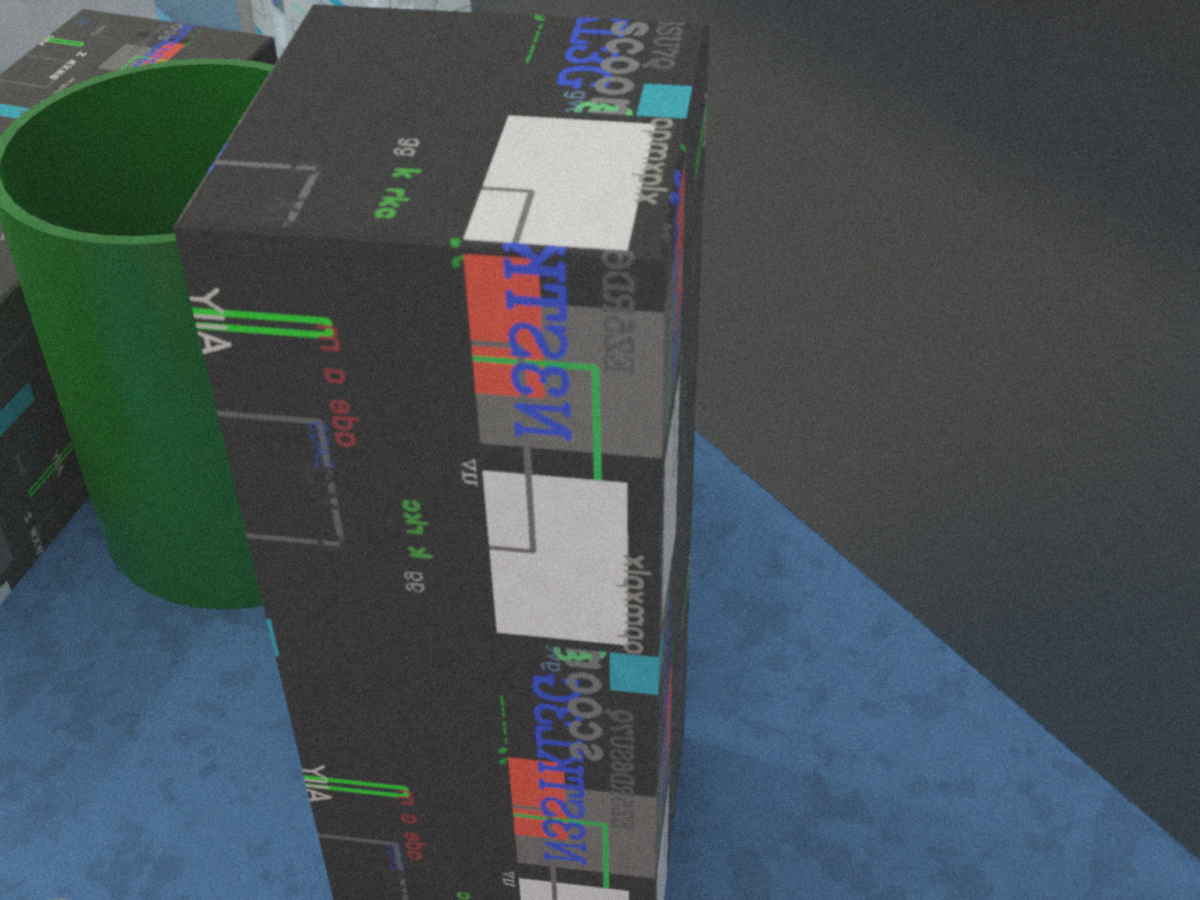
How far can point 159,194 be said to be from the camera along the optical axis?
1.326ft

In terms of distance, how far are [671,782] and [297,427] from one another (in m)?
0.138

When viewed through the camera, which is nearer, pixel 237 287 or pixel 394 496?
pixel 237 287

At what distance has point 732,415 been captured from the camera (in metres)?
0.645

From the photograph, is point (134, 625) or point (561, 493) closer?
point (561, 493)

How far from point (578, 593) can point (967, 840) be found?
0.150m

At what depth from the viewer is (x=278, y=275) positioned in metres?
0.207

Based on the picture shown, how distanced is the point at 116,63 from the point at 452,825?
0.287m

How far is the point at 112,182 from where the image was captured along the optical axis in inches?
15.52

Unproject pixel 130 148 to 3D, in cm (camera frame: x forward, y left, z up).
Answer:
(39.2, 12.1, 7.7)

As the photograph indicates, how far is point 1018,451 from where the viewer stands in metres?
0.503

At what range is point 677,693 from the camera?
0.319 m

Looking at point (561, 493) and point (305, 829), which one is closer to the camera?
point (561, 493)

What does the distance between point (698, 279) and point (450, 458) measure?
0.227ft

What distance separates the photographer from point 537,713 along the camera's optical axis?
0.862 feet

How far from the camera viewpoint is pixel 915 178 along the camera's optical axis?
491 mm

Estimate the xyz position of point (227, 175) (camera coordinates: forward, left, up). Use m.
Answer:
(0.212, 0.052, 0.038)

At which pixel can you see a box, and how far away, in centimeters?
[468,433], 22.2 centimeters
